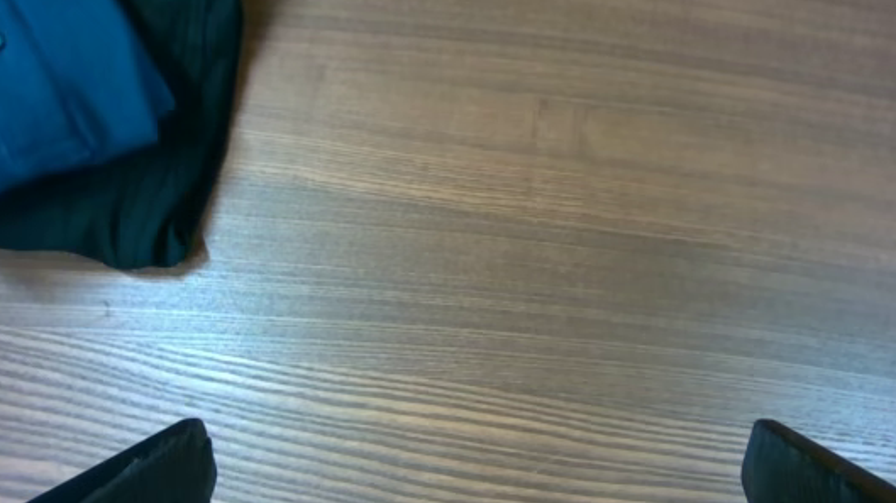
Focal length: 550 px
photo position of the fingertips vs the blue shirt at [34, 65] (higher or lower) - Lower.
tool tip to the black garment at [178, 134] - 33.8cm.
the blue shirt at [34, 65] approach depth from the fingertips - 22.5cm.
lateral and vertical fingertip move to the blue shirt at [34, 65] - Left by 23.3cm and up by 3.6cm.
